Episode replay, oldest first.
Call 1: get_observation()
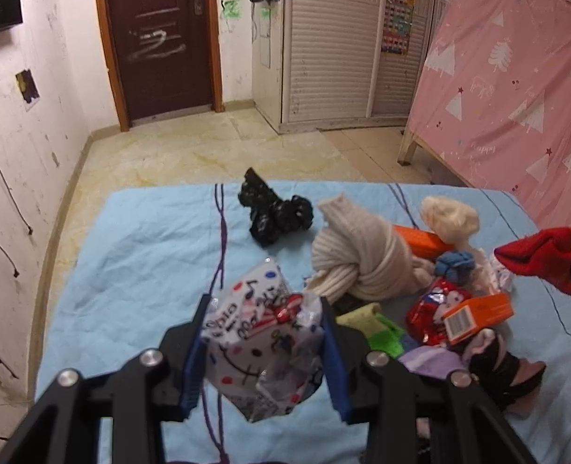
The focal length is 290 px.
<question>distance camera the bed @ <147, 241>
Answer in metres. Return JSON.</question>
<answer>{"answer_m": 0.25}</answer>
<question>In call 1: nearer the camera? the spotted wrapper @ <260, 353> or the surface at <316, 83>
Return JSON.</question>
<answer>{"answer": "spotted wrapper @ <260, 353>"}</answer>
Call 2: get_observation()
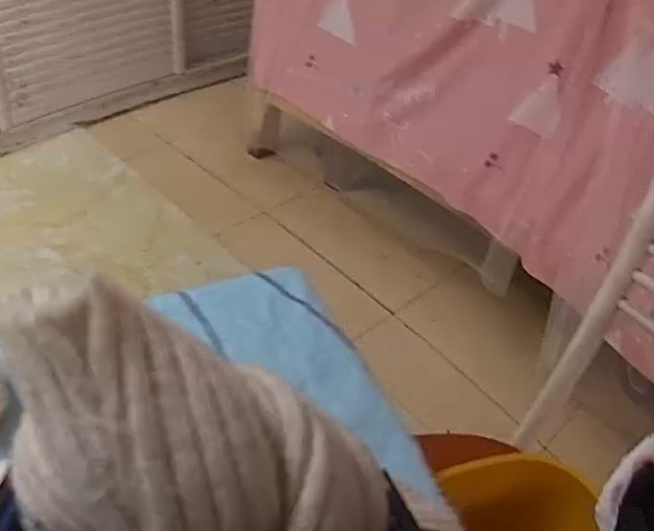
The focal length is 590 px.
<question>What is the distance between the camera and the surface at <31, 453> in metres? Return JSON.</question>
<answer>{"answer_m": 0.08}</answer>
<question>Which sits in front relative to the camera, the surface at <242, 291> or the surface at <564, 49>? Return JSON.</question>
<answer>{"answer": "surface at <242, 291>"}</answer>
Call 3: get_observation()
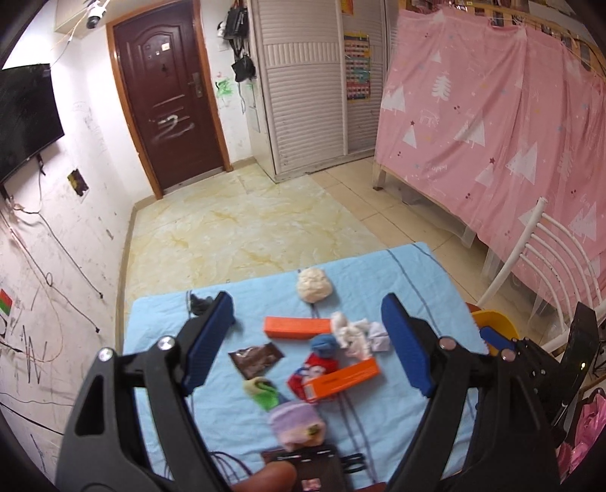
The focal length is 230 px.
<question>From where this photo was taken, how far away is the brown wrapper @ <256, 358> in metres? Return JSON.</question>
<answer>{"answer_m": 0.28}</answer>
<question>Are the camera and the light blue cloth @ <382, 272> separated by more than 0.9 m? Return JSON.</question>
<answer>{"answer": false}</answer>
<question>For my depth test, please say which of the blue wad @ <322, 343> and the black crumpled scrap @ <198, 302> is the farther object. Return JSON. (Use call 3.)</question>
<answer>{"answer": "black crumpled scrap"}</answer>
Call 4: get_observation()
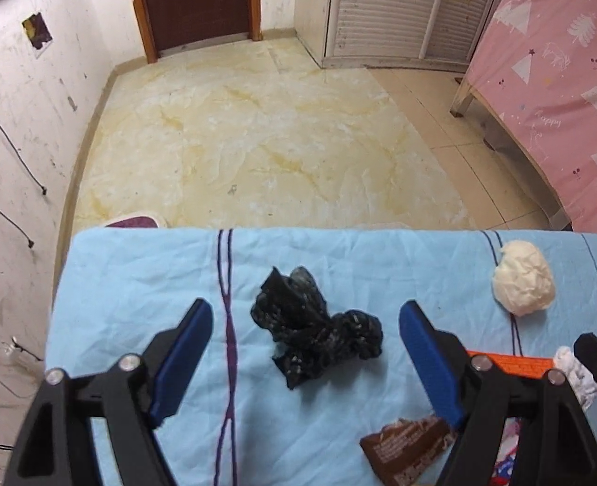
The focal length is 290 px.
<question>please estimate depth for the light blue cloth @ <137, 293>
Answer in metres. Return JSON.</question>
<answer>{"answer_m": 0.17}</answer>
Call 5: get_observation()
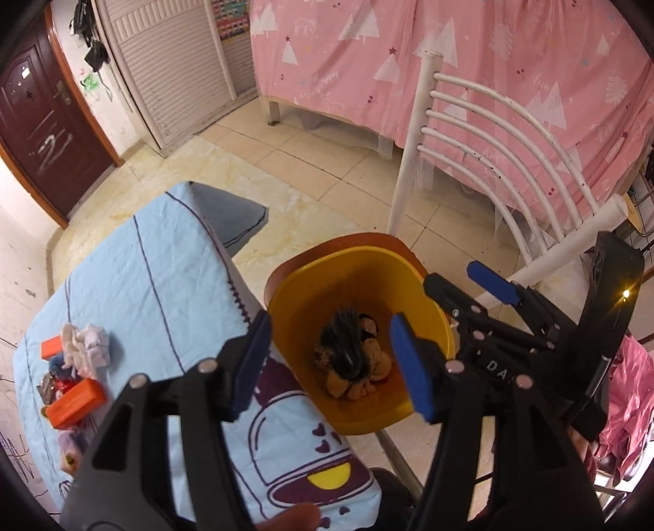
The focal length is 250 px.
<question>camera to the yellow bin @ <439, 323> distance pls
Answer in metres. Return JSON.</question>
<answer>{"answer_m": 0.30}</answer>
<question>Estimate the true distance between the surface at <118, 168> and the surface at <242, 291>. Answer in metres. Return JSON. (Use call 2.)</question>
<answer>{"answer_m": 1.59}</answer>
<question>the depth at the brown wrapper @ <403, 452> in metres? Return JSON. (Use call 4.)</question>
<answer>{"answer_m": 0.12}</answer>
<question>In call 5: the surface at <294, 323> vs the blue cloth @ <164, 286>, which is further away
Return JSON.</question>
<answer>{"answer": "surface at <294, 323>"}</answer>
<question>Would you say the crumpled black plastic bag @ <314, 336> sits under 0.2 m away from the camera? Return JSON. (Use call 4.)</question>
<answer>{"answer": true}</answer>
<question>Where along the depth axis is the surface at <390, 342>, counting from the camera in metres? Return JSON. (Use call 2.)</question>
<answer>{"answer_m": 1.42}</answer>
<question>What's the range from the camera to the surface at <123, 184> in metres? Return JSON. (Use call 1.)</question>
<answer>{"answer_m": 1.54}</answer>
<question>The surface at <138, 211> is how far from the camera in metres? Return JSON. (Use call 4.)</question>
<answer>{"answer_m": 1.08}</answer>
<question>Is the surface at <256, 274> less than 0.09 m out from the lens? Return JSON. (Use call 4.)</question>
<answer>{"answer": false}</answer>
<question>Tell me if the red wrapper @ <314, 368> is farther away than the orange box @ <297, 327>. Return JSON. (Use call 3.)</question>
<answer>{"answer": false}</answer>
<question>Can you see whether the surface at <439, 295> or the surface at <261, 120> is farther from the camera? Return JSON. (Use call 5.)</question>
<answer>{"answer": "surface at <261, 120>"}</answer>
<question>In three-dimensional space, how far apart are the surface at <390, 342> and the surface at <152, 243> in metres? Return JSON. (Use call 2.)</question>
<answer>{"answer_m": 0.69}</answer>
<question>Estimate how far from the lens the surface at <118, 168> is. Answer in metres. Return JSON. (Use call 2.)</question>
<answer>{"answer_m": 1.82}</answer>
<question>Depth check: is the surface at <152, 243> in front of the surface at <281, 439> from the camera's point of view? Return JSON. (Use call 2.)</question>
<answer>{"answer": false}</answer>
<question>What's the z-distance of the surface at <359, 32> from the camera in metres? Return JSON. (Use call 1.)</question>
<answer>{"answer_m": 1.62}</answer>
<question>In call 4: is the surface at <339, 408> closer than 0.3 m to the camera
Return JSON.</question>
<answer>{"answer": true}</answer>
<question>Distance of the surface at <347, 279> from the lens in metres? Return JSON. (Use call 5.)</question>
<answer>{"answer_m": 0.40}</answer>
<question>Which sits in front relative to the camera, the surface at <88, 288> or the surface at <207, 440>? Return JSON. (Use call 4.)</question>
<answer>{"answer": "surface at <207, 440>"}</answer>
